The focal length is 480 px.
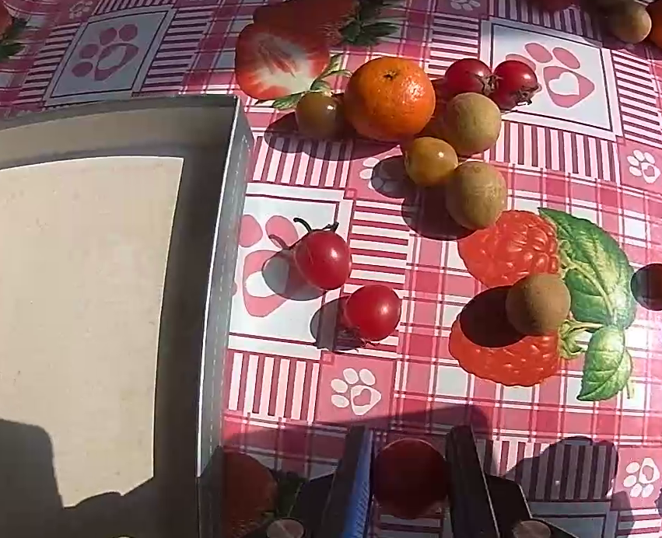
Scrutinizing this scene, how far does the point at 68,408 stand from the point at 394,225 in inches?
6.73

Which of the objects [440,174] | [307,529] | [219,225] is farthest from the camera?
[440,174]

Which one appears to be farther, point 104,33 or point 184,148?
point 104,33

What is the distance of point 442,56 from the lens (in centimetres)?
23.0

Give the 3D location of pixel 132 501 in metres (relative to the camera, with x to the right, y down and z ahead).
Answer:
(-0.090, 0.097, 0.179)

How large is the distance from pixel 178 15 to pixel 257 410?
0.23 metres

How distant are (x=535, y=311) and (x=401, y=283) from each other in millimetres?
57

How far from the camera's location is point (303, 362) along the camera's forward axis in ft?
0.63

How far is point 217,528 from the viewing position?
16.7cm

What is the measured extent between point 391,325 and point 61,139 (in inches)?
7.95

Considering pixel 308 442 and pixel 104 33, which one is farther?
pixel 104 33

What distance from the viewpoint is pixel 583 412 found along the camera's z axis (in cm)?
17.3

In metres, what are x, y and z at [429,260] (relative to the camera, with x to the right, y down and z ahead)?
(0.041, -0.004, 0.199)

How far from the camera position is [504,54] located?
0.23 meters

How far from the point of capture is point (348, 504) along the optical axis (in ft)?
0.28

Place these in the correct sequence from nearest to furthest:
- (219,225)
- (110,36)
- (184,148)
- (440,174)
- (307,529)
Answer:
(307,529) → (219,225) → (440,174) → (184,148) → (110,36)

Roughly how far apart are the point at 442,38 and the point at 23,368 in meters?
0.27

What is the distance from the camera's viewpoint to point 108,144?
0.23 m

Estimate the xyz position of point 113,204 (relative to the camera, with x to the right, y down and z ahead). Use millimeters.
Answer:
(-107, -33, 219)

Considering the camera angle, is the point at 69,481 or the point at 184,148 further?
the point at 184,148

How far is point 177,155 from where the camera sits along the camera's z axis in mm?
223

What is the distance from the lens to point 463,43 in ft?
0.76

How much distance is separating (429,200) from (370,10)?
0.12 meters
